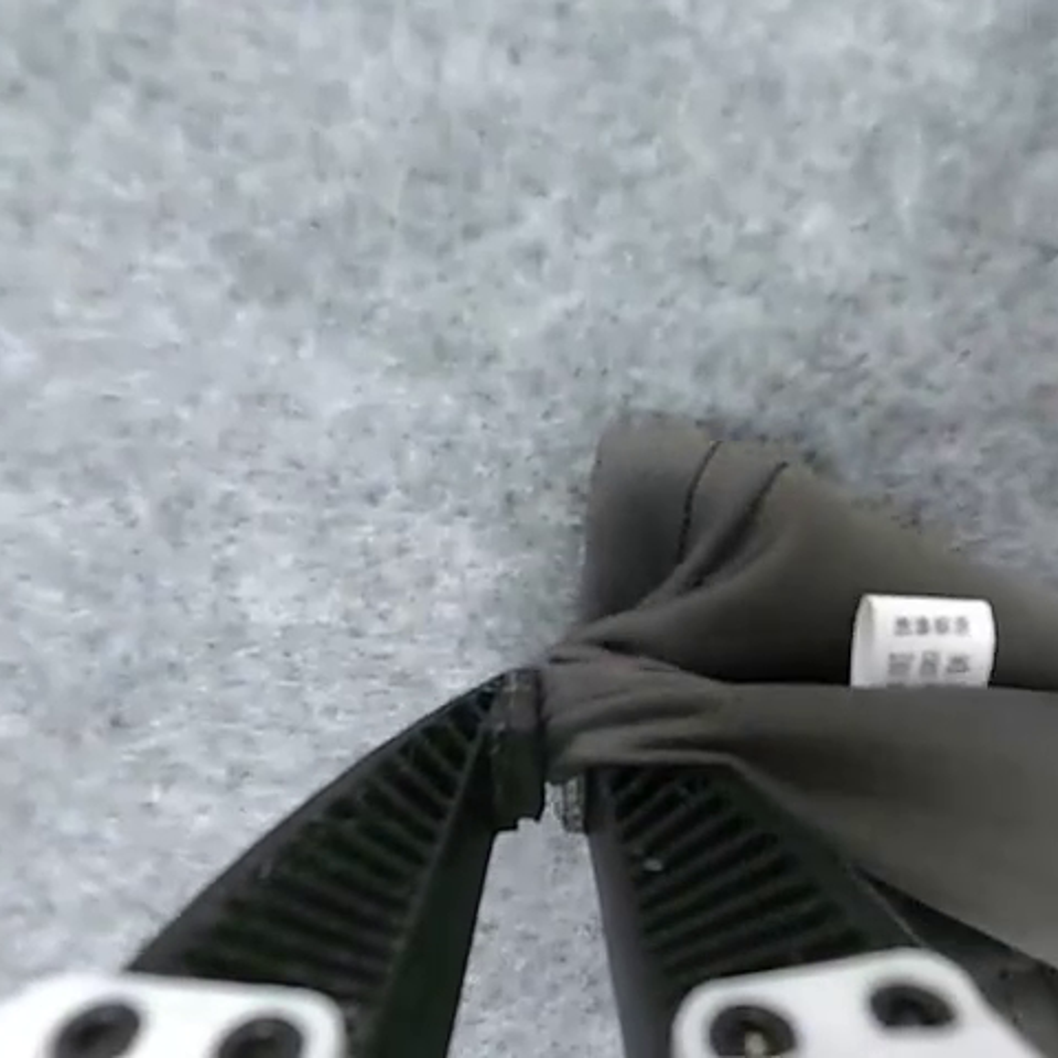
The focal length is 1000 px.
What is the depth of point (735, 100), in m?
0.097
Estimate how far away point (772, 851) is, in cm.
9.2
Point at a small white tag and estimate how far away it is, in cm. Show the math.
Pixel: (915, 640)
Opposite edges: (854, 641), (995, 641)
Size in the image = 995 - 854 = 141 px
True size ≈ 1.6 cm
Distance = focal length * true size / size in the image = 1000 * 1.6 / 141 = 11.3 cm
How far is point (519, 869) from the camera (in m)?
0.140
